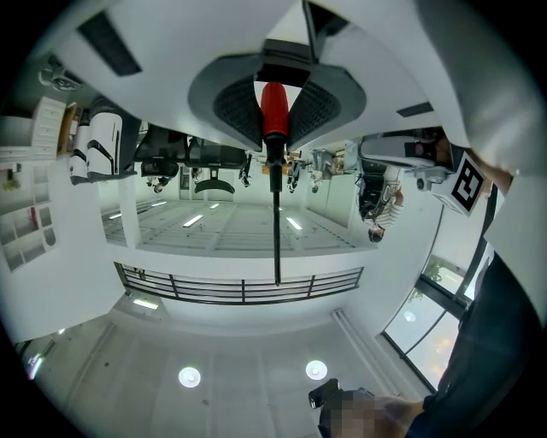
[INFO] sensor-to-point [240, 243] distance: 3.16 m.
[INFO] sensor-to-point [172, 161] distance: 0.90 m.
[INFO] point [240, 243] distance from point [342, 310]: 3.93 m.
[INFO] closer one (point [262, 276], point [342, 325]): Point [262, 276].
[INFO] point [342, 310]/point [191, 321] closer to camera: Point [191, 321].
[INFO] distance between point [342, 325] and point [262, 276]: 3.11 m.
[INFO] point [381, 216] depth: 1.16 m.
